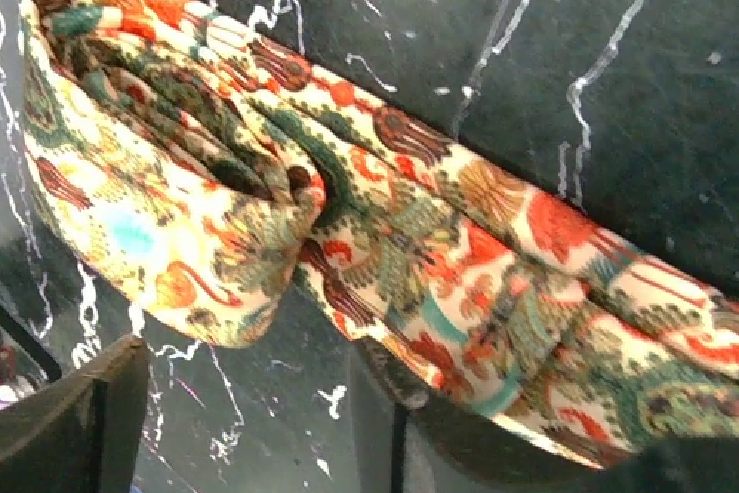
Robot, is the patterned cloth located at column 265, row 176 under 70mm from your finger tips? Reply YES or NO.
YES.
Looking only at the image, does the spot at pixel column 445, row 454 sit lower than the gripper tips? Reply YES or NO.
YES.
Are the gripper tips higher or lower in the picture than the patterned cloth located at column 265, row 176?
Lower.
